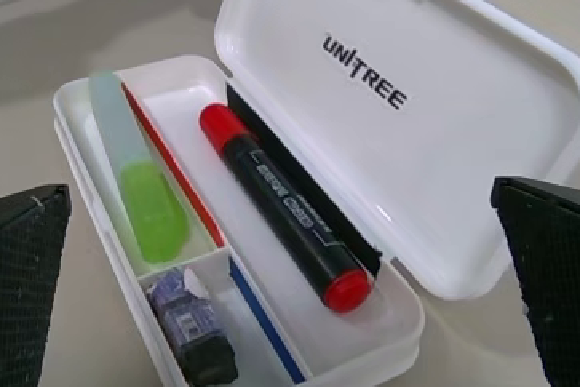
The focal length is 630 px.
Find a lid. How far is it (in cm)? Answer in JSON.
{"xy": [405, 90], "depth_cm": 23.2}
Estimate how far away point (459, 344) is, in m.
0.215
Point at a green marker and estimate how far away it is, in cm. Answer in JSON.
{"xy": [155, 213], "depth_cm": 23.9}
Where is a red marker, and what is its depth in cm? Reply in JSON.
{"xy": [323, 258], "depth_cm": 22.4}
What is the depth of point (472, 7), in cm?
20.6
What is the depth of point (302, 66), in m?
0.283
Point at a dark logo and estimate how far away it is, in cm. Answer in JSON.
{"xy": [361, 71], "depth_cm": 25.1}
